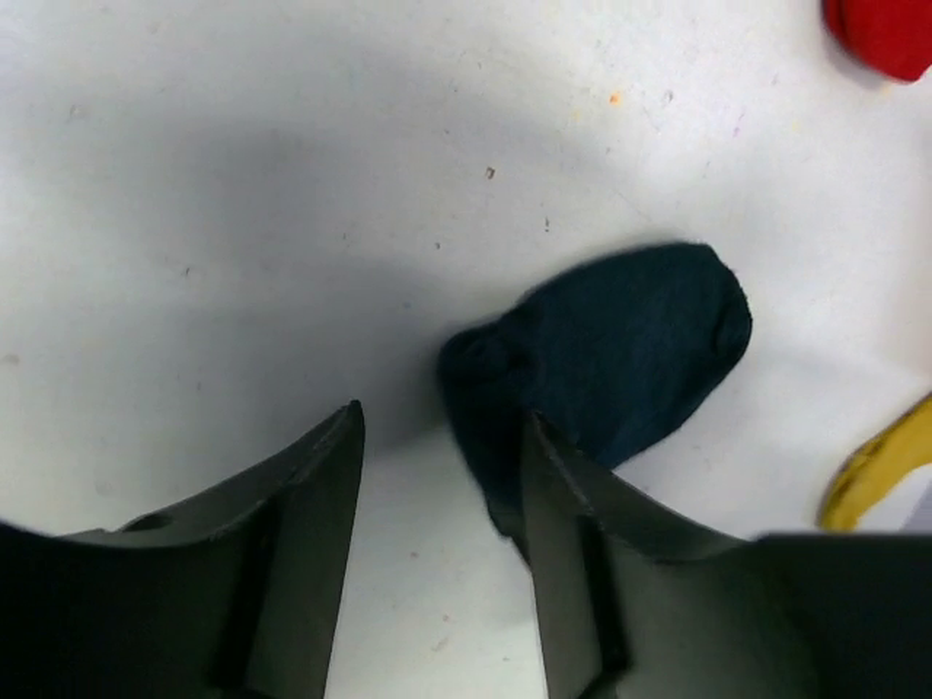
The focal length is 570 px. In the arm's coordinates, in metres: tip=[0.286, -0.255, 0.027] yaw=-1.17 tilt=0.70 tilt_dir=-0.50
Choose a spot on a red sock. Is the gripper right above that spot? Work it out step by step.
Red sock: at (889, 32)
Where the gripper would land: (409, 391)
Error right in the picture ≈ 0.171 m
Error up in the picture ≈ 0.095 m
Picture right, in the arm's axes = (cos(yaw), sin(yaw)) = (cos(-1.17), sin(-1.17)) = (0.390, -0.921)
Picture up, in the arm's axes = (-sin(yaw), cos(yaw)) = (0.921, 0.390)
Move = error right × picture right + error up × picture up = 0.171 × (0.390, -0.921) + 0.095 × (0.921, 0.390) = (0.154, -0.120) m
Target = tip + move = (0.286, -0.255) + (0.154, -0.120) = (0.440, -0.375) m
Length of the move = √(0.154² + (-0.120)²) = 0.195 m
Lined up (within 0.02 m)? 0.195 ≥ 0.02, so no
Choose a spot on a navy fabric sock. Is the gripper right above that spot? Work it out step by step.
Navy fabric sock: at (622, 342)
Where the gripper would land: (409, 391)
Error right in the picture ≈ 0.070 m
Error up in the picture ≈ 0.004 m
Picture right, in the arm's axes = (cos(yaw), sin(yaw)) = (cos(-1.17), sin(-1.17)) = (0.390, -0.921)
Picture up, in the arm's axes = (-sin(yaw), cos(yaw)) = (0.921, 0.390)
Move = error right × picture right + error up × picture up = 0.070 × (0.390, -0.921) + 0.004 × (0.921, 0.390) = (0.031, -0.063) m
Target = tip + move = (0.286, -0.255) + (0.031, -0.063) = (0.317, -0.318) m
Length of the move = √(0.031² + (-0.063)²) = 0.070 m
Lined up (within 0.02 m)? 0.070 ≥ 0.02, so no
